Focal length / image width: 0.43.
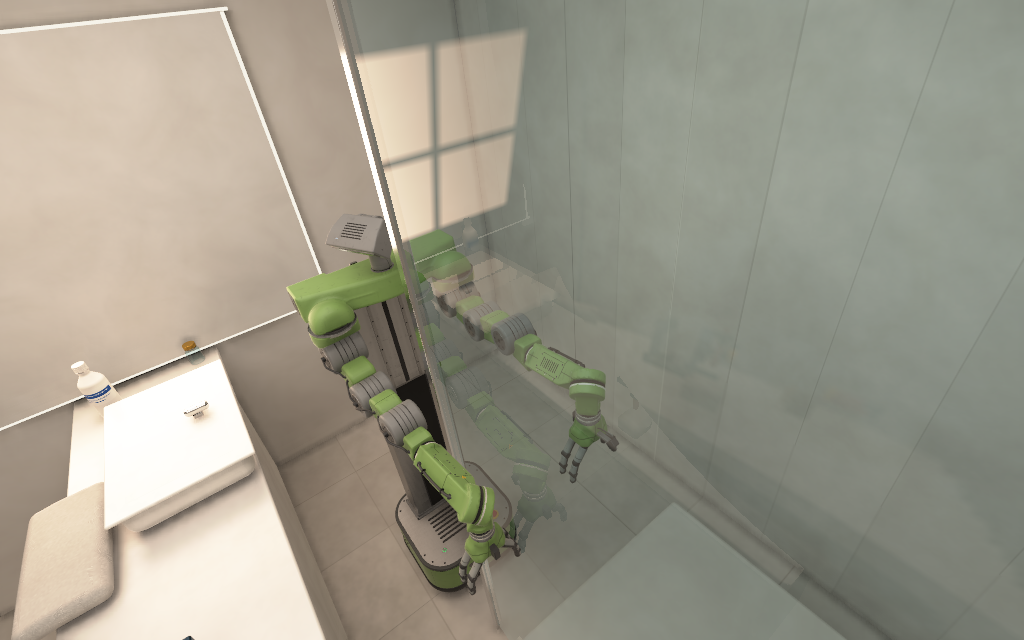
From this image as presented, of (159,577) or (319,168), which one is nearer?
(159,577)

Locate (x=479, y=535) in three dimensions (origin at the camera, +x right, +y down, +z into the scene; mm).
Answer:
(-72, 478, 1049)

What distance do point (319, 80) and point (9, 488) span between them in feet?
7.26

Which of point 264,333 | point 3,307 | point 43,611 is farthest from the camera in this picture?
point 264,333

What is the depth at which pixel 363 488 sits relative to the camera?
2.60m

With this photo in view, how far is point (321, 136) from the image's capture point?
220.1 cm

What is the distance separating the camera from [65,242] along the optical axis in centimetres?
178.2

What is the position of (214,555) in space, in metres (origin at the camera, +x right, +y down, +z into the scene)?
(-0.869, 0.688, 1.380)

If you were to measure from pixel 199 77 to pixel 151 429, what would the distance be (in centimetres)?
133.4

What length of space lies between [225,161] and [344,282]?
3.646 ft

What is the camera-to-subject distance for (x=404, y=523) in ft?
6.95

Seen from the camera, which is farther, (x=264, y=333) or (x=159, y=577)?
(x=264, y=333)

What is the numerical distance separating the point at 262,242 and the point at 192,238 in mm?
271

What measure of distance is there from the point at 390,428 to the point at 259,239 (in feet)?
4.89

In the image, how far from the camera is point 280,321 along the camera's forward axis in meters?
2.44

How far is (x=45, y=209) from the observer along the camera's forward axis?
5.617ft

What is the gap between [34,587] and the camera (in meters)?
1.29

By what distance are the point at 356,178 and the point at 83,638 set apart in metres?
1.95

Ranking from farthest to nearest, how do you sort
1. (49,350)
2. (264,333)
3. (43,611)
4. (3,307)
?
(264,333) → (49,350) → (3,307) → (43,611)

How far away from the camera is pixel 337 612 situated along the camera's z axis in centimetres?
207.3

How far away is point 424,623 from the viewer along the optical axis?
200.1cm

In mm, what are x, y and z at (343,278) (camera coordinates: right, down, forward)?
(-489, -120, 1370)

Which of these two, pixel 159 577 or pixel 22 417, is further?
pixel 22 417
